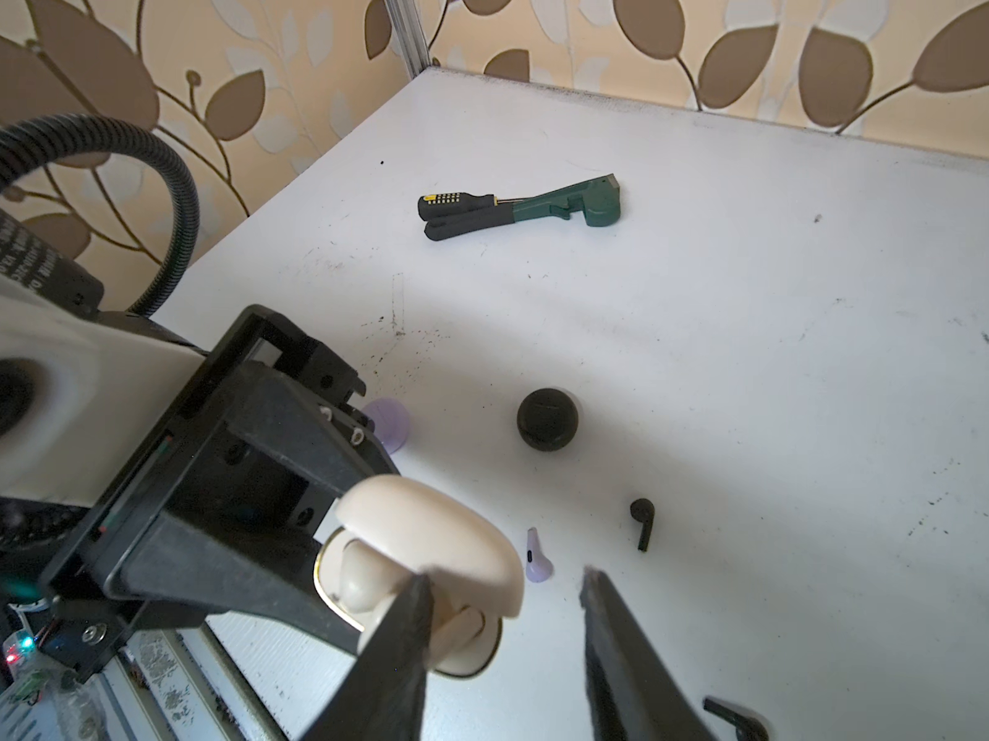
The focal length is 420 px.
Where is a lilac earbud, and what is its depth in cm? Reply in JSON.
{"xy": [538, 559], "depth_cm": 28.4}
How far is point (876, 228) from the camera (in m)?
0.39
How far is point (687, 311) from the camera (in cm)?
37.9
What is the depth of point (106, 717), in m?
0.29
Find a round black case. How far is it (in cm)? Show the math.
Position in the image: (547, 418)
Edges: (547, 388), (547, 451)
Size in the image = 451 - 388 = 63 px
Real size ≈ 4.8 cm
Depth = focal length · real size / size in the image = 420 · 4.8 / 63 = 32.0 cm
